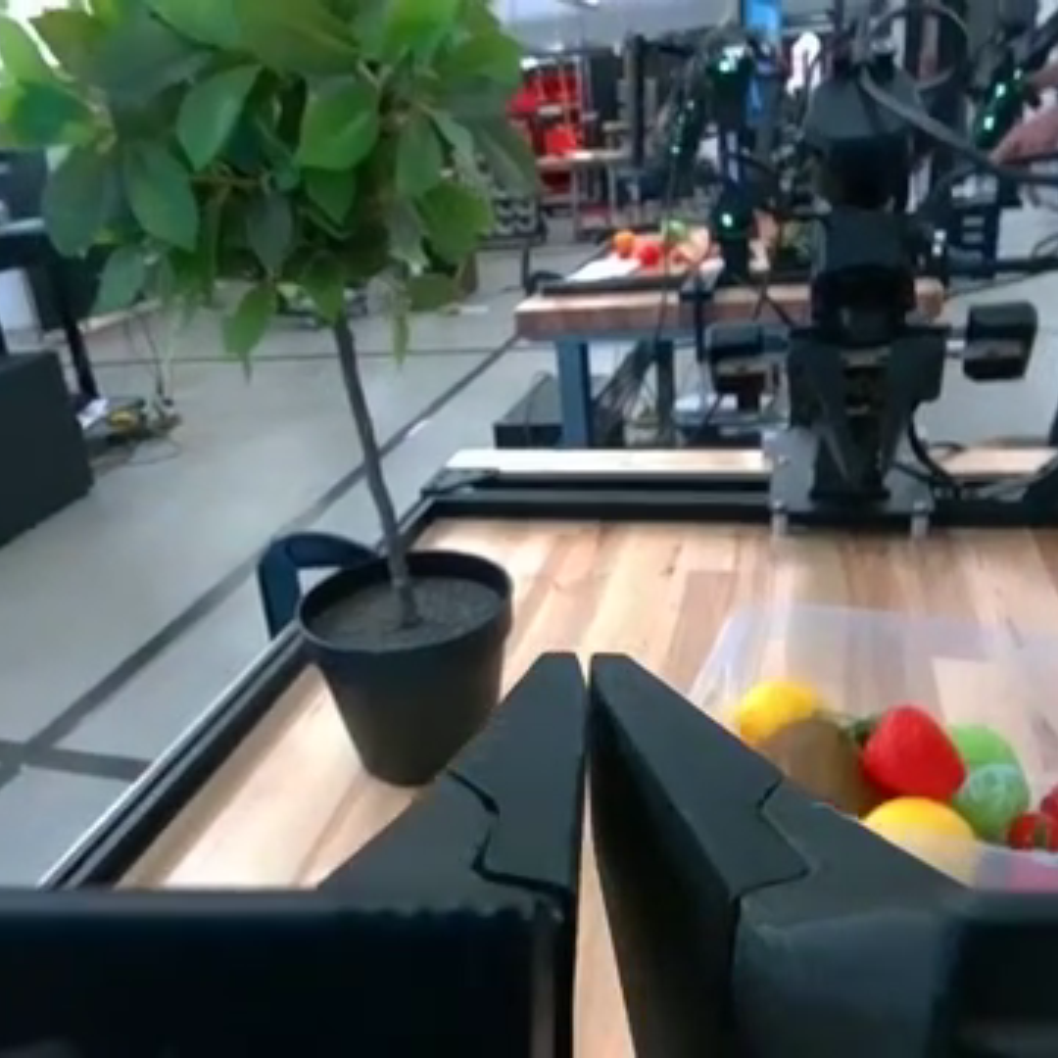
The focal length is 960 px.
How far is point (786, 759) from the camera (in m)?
0.433
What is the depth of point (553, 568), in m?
0.755
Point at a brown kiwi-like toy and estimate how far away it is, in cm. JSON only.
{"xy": [809, 747], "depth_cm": 43.6}
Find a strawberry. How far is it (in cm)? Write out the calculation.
Position in the image: (906, 759)
Opposite edges: (885, 789), (941, 733)
Span in pixels = √((941 − 885)² + (789 − 733)²) = 79 px
Real span ≈ 3.6 cm
Distance = focal length × real span / span in pixels = 960 × 3.6 / 79 = 43.7 cm
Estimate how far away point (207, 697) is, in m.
2.245
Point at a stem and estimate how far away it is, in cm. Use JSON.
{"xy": [339, 324], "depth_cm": 41.5}
